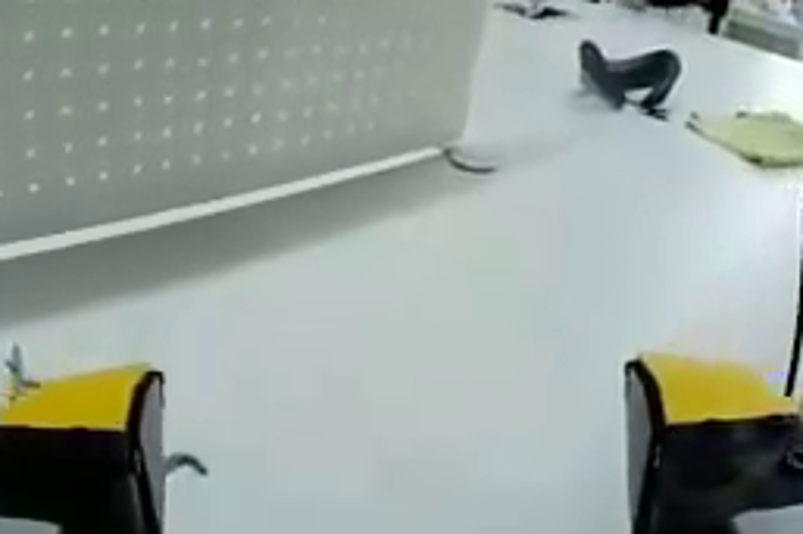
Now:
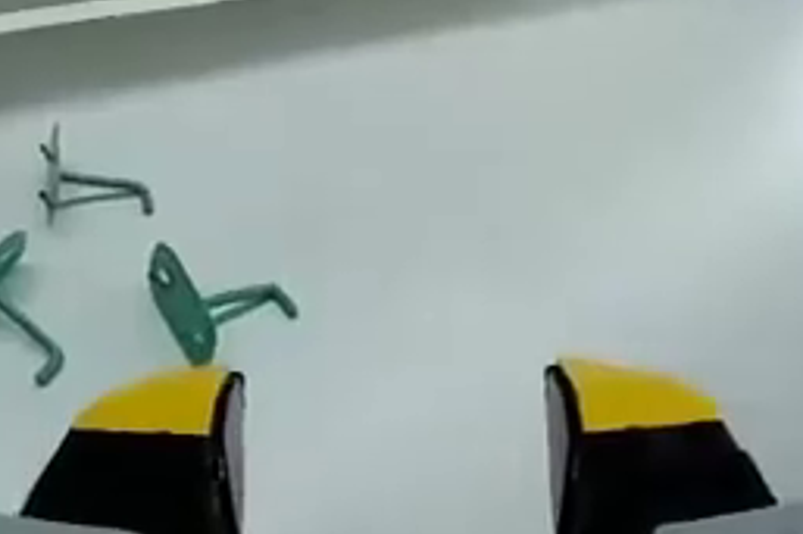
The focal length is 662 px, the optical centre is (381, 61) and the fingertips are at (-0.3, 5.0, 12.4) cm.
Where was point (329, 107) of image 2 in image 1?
[231, 315]
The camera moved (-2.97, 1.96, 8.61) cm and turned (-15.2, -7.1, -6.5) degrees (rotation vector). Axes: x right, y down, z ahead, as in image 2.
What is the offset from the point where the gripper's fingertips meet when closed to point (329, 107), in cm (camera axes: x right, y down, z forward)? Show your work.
Same point in image 1: (231, 315)
Lens distortion: too large to triangulate
Estimated depth: about 32.3 cm
Right of the camera = (x - centre x) * depth / focal length = (329 - 381) * 32.3 / 662 = -2.5 cm
Down from the camera = (y - centre y) * depth / focal length = (107 - 61) * 32.3 / 662 = 2.2 cm
Offset = (right, down, depth) - fingertips = (-2.5, 2.2, 32.3) - (-0.3, 5.0, 12.4) = (-2.2, -2.8, 19.9) cm
Would the fingertips close on that exact spot? no
